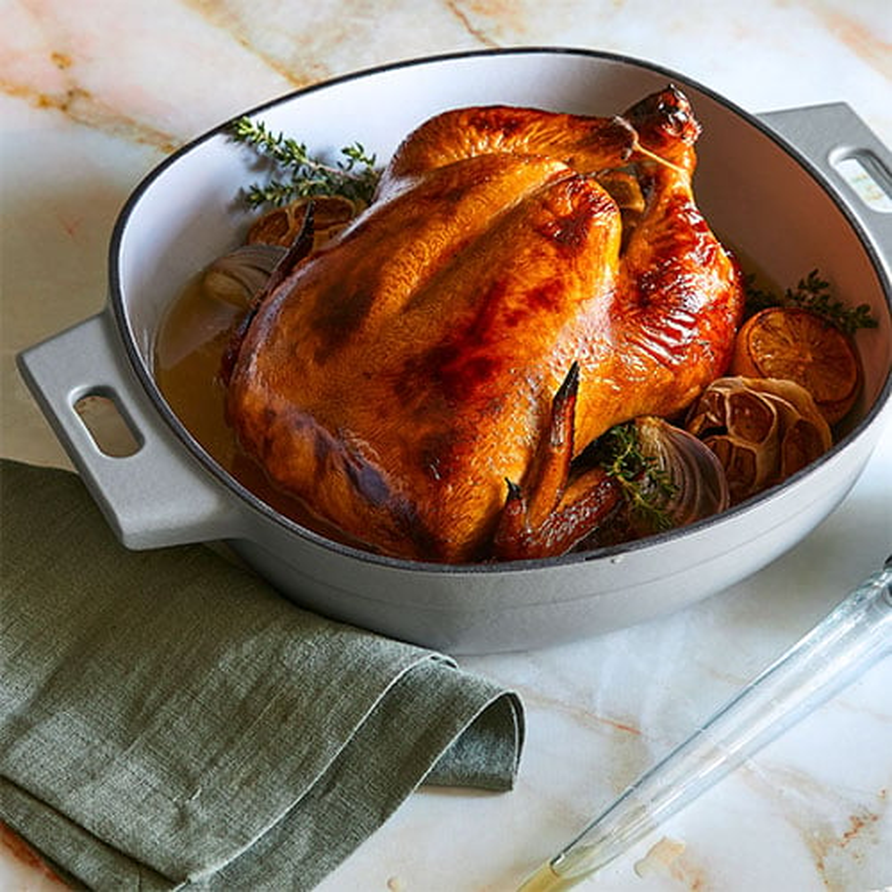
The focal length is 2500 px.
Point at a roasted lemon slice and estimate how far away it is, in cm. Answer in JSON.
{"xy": [801, 355], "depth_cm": 109.6}
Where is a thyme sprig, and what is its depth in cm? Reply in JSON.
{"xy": [304, 168], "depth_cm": 118.6}
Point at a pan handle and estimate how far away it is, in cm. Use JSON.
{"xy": [156, 459], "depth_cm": 99.3}
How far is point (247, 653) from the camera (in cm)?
100.5
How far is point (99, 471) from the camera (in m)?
0.990
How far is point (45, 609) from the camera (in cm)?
103.4
